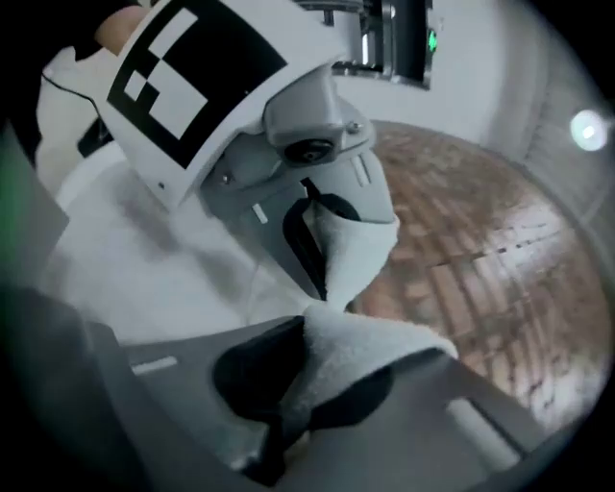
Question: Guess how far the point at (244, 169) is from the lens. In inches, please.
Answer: 3.5 in

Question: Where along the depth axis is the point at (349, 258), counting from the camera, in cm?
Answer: 11.1 cm

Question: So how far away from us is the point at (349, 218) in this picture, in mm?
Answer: 103 mm

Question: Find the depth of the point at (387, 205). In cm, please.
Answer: 9.6 cm

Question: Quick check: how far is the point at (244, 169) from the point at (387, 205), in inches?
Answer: 4.1 in

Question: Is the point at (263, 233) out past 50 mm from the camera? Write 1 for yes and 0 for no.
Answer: 1

